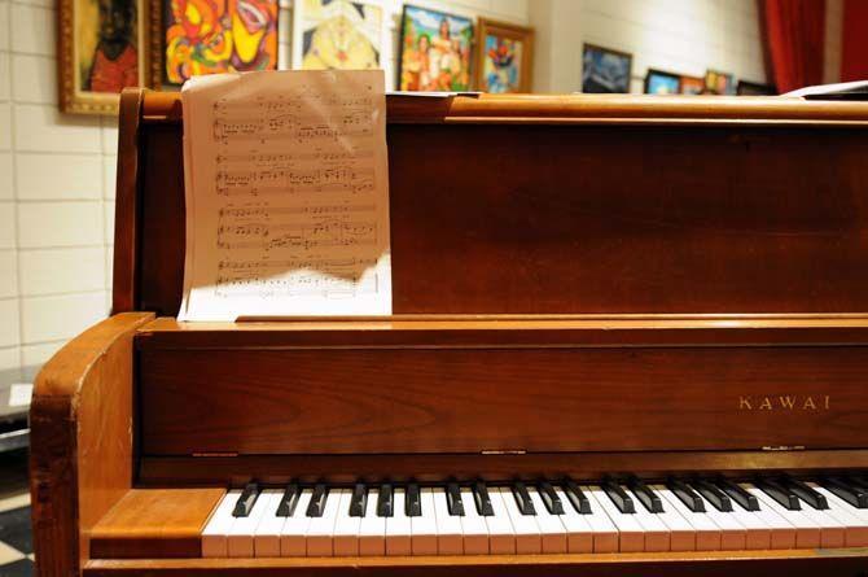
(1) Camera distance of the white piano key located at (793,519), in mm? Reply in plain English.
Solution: In this image, the depth of the white piano key located at (793,519) is roughly 1259 mm.
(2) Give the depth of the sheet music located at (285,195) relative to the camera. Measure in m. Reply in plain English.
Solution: The sheet music located at (285,195) sits 1.395 m from the camera.
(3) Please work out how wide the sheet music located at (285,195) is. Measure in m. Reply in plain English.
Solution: The width of the sheet music located at (285,195) is 0.228 m.
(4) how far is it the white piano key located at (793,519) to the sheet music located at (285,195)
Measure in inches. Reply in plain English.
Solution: As the crow flies, the white piano key located at (793,519) to the sheet music located at (285,195) is 25.8 in.
